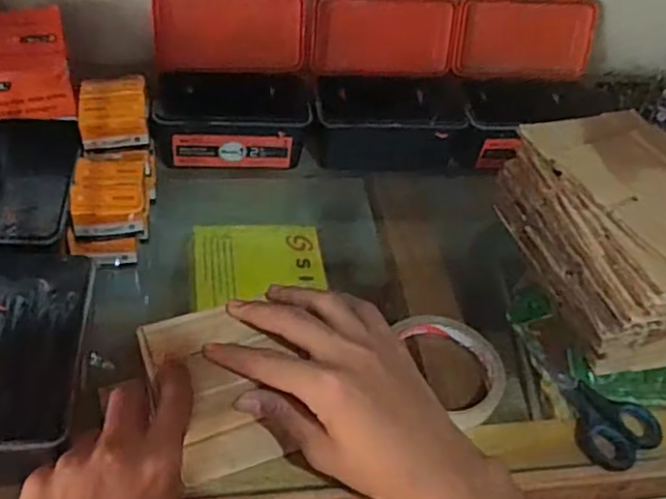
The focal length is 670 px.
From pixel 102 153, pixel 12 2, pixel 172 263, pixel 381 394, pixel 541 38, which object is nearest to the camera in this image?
pixel 381 394

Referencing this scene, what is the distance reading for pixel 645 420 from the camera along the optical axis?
1.614 ft

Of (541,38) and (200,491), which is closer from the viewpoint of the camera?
(200,491)

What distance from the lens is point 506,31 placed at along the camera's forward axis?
2.236ft

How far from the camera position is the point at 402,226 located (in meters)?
0.608

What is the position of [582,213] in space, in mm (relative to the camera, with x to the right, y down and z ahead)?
(182, -27, 502)

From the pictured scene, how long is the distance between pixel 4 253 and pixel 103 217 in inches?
2.88

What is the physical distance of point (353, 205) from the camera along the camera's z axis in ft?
2.721

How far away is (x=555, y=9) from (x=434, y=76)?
14.3 cm

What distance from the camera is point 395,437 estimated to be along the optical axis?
375 millimetres

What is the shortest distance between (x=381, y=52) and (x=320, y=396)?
1.347 feet

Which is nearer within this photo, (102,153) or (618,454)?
(618,454)

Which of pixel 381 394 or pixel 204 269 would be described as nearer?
pixel 381 394

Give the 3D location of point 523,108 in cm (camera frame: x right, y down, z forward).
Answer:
(19.6, -14.6, 69.9)

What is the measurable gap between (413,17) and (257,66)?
0.535ft

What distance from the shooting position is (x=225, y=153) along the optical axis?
2.023ft

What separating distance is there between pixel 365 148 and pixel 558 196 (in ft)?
0.673

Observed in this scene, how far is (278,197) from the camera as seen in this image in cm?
83.4

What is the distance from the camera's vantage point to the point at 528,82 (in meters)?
0.701

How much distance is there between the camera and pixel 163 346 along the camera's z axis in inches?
16.89

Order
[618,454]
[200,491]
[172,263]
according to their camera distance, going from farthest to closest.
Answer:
[172,263] → [618,454] → [200,491]

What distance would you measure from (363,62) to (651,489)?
0.444 m

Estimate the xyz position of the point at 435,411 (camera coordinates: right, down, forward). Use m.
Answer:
(0.059, 0.094, 0.399)
